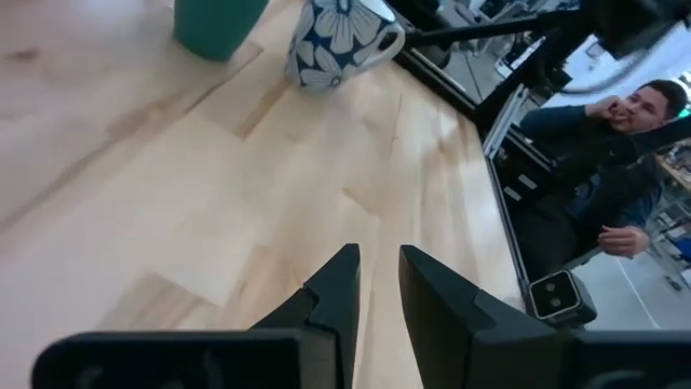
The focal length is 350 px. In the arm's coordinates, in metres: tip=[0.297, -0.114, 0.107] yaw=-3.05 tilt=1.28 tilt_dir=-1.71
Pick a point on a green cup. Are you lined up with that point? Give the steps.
Green cup: at (214, 22)
Spot straight below the gripper: (230, 374)
Error right in the image: about -0.101 m
Error up in the image: about 0.235 m
Image right, in the arm's axes = (cos(yaw), sin(yaw)) = (cos(-3.05), sin(-3.05)) = (-0.996, -0.091)
Image up, in the arm's axes = (-sin(yaw), cos(yaw)) = (0.091, -0.996)
Move = error right * image right + error up * image up = -0.101 * (-0.996, -0.091) + 0.235 * (0.091, -0.996) = (0.122, -0.225) m
New position = tip + move = (0.297, -0.114) + (0.122, -0.225) = (0.419, -0.339) m
Distance to move = sqrt(0.122^2 + (-0.225)^2) = 0.256 m
Lined up (within 0.02 m)? 0.256 >= 0.02, so no
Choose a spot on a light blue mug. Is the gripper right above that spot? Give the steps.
Light blue mug: at (343, 27)
Spot straight below the gripper: (230, 374)
Error right in the image: about -0.009 m, ignoring height (the point only appears right of the landing spot because of the viewpoint)
Error up in the image: about 0.277 m
Image right, in the arm's axes = (cos(yaw), sin(yaw)) = (cos(-3.05), sin(-3.05)) = (-0.996, -0.091)
Image up, in the arm's axes = (-sin(yaw), cos(yaw)) = (0.091, -0.996)
Move = error right * image right + error up * image up = -0.009 * (-0.996, -0.091) + 0.277 * (0.091, -0.996) = (0.034, -0.275) m
New position = tip + move = (0.297, -0.114) + (0.034, -0.275) = (0.331, -0.389) m
Distance to move = sqrt(0.034^2 + (-0.275)^2) = 0.277 m
Lined up (within 0.02 m)? 0.277 >= 0.02, so no
